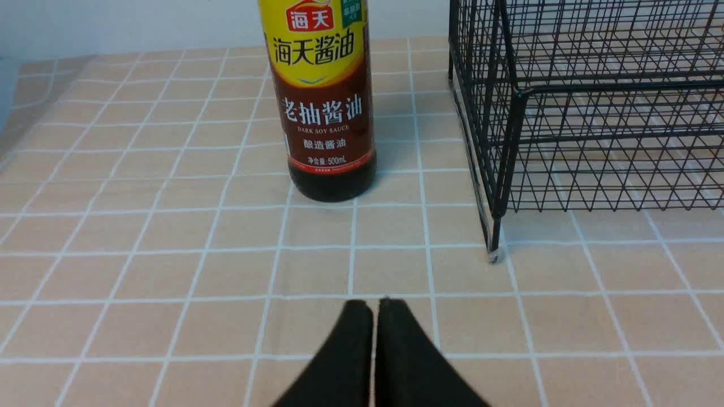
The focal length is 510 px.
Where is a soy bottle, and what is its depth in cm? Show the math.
Location: (331, 102)
Edge pixels: (277, 102), (371, 97)
Apparent size = √((371 − 277)² + (102 − 97)²) = 94 px
Real size ≈ 6.1 cm
Depth = focal length × real size / apparent size = 510 × 6.1 / 94 = 33.1 cm
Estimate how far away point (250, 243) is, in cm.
34.1
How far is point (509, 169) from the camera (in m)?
0.272
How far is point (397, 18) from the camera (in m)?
0.549
